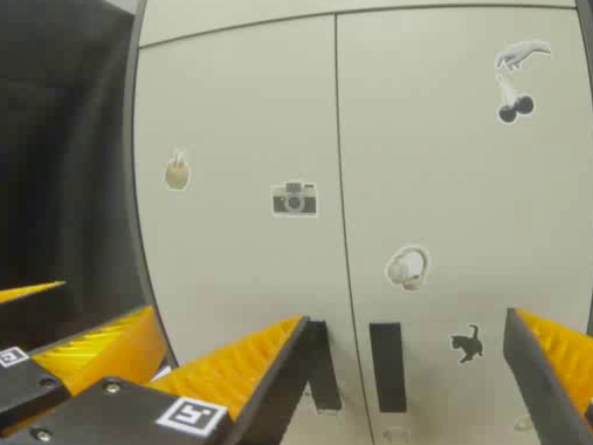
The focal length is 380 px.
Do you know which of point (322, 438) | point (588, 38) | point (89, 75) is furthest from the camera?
point (89, 75)

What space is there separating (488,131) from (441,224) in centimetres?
10.8

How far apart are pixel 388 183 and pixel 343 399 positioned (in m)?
0.287

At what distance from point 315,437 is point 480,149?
44.3 cm

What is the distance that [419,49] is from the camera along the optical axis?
1.019 ft

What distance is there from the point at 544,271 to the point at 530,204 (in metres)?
0.078

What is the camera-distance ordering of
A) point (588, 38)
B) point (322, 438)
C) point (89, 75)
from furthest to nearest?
point (89, 75), point (322, 438), point (588, 38)

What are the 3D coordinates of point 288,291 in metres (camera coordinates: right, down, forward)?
(-0.011, 0.080, 0.385)

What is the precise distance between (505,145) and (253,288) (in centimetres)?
30.2

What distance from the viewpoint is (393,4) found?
1.024 feet

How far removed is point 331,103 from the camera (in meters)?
0.345

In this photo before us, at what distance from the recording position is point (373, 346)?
370 millimetres

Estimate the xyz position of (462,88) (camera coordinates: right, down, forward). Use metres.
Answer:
(0.151, -0.140, 0.303)

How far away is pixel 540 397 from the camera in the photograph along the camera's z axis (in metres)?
0.095

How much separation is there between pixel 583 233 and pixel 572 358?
10.25 inches

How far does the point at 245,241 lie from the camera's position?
0.392 meters

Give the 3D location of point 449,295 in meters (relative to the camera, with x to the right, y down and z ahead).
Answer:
(0.142, 0.084, 0.337)

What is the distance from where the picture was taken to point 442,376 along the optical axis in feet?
1.165

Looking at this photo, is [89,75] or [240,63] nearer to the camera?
[240,63]

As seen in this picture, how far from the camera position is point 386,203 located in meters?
0.341

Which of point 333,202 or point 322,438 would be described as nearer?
point 333,202

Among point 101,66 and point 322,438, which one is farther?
point 101,66

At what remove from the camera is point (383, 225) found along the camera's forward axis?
13.58 inches
